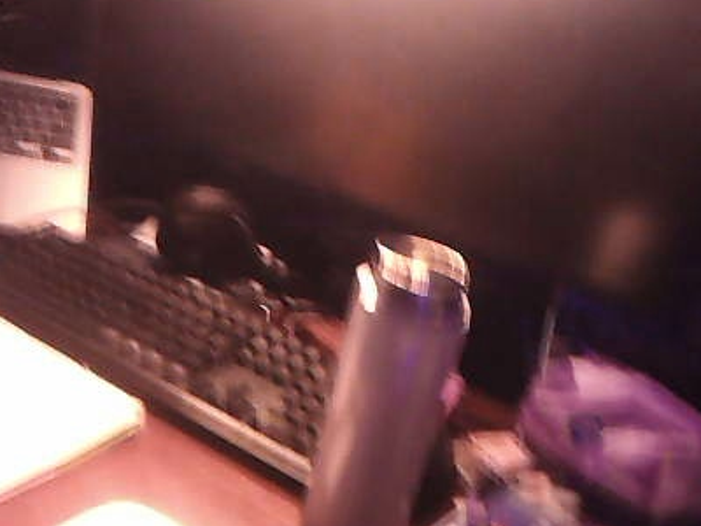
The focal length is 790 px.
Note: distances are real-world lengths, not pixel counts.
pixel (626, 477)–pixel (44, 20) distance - 834 millimetres
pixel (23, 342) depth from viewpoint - 647 millimetres
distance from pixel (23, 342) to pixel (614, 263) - 503 millimetres
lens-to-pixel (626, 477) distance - 586 millimetres
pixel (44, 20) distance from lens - 980 millimetres
